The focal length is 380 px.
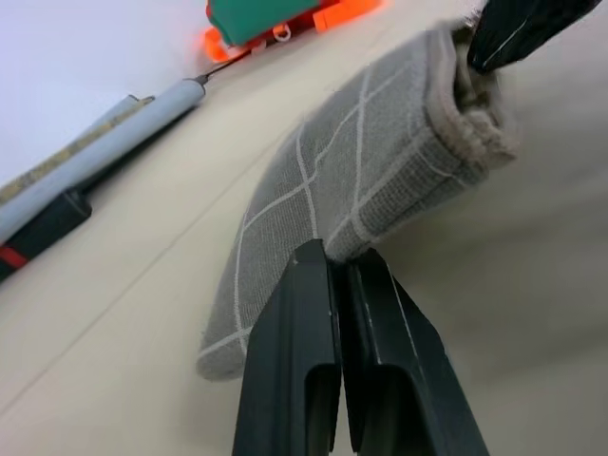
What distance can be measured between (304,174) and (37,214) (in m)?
0.37

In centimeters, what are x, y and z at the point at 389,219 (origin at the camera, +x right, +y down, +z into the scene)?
(1.7, -0.1, 7.1)

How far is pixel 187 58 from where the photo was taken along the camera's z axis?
2.606 feet

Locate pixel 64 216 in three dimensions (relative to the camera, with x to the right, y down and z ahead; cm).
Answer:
(-24.7, -1.2, 39.1)

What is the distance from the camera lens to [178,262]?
24.6 centimetres

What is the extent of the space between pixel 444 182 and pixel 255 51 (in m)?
0.75

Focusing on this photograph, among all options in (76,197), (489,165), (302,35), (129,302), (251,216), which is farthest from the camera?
(302,35)

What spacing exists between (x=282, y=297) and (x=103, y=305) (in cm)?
22.6

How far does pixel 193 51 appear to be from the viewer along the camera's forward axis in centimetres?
79.7

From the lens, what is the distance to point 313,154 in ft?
0.43

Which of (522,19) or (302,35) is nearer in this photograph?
(522,19)

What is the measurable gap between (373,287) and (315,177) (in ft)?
0.21

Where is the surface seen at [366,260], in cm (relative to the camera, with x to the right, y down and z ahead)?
(1.3, 0.6, 7.1)

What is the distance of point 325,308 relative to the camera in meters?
0.07

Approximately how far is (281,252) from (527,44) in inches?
3.66

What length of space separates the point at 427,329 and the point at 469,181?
0.03m

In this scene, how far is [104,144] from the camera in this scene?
43.2 centimetres

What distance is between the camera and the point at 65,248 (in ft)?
1.24

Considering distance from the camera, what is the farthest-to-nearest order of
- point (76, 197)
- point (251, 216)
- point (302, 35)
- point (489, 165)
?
point (302, 35) → point (76, 197) → point (251, 216) → point (489, 165)

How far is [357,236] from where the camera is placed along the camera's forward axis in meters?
0.07

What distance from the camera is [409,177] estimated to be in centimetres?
6.4
